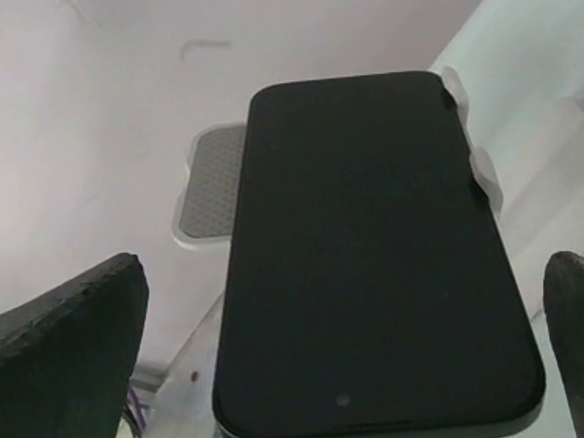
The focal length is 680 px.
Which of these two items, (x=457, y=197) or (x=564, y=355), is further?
(x=457, y=197)

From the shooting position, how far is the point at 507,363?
14.1 centimetres

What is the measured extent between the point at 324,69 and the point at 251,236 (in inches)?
11.46

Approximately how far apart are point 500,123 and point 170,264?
391mm

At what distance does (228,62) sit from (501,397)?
14.21 inches

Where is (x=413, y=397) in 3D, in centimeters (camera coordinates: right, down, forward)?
(2.5, 3.7, 13.9)

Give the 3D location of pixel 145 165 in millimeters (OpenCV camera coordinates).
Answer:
(-112, -42, 531)

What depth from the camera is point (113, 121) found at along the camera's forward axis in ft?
1.648

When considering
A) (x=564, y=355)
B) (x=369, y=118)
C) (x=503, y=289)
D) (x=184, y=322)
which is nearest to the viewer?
(x=564, y=355)

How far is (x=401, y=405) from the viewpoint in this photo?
139mm

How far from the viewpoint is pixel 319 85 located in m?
0.238

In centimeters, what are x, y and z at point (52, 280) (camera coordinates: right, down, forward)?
(-21.8, 5.5, 64.1)

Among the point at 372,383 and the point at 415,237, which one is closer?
the point at 372,383

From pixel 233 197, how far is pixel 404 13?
0.254 meters

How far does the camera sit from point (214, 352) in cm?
58.6

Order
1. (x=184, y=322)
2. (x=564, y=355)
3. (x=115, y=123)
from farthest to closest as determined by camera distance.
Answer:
1. (x=184, y=322)
2. (x=115, y=123)
3. (x=564, y=355)

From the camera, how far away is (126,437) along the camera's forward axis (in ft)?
2.471

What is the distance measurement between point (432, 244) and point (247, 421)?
0.064 m

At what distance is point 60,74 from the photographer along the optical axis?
0.476 m

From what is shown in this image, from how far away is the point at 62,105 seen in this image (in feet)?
1.625

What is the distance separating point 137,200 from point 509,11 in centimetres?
34.2

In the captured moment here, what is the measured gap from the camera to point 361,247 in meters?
0.175

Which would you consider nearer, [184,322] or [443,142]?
[443,142]
